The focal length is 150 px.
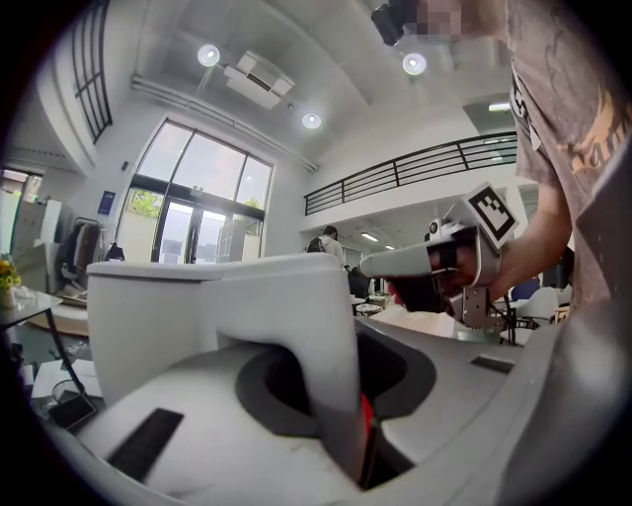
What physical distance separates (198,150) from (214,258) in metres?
2.478

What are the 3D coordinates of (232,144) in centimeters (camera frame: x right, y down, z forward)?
(-225.5, -263.3, 293.4)

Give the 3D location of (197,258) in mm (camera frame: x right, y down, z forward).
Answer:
(-2538, 174, 2485)

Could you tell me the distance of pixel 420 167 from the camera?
2.428m

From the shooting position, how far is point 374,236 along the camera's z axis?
4797mm

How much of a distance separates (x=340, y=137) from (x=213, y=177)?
364.4 cm

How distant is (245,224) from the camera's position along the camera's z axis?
8.009 feet

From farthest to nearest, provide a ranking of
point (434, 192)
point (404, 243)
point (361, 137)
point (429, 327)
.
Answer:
point (404, 243) → point (361, 137) → point (434, 192) → point (429, 327)

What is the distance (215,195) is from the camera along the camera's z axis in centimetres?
275.7

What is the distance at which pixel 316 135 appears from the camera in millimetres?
3845

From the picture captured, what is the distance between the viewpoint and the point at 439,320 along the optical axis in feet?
2.441

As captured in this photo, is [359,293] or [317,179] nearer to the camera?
[359,293]

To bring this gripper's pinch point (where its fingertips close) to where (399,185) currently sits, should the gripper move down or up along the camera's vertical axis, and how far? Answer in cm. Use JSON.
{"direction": "up", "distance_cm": 134.0}

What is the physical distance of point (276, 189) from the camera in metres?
3.708

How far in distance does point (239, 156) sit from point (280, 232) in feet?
7.496

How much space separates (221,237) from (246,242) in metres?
0.712

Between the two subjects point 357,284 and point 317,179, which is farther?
point 317,179

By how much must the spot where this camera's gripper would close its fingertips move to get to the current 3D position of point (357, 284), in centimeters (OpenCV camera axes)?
(63.3, 57.0, 251.4)

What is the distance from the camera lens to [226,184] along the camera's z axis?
115.96 inches

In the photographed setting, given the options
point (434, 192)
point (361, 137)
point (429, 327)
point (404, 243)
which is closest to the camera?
point (429, 327)

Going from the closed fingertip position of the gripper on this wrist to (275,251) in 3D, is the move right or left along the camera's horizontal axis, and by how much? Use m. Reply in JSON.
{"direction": "left", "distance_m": 1.178}

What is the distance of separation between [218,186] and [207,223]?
893 millimetres

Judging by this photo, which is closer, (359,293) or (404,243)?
(359,293)

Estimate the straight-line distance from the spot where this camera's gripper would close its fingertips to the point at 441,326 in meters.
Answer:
0.936

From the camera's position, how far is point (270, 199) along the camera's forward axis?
3540mm

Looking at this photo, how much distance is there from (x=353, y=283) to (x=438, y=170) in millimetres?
2711

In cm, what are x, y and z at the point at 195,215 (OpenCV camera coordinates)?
(-262.9, -70.0, 248.0)
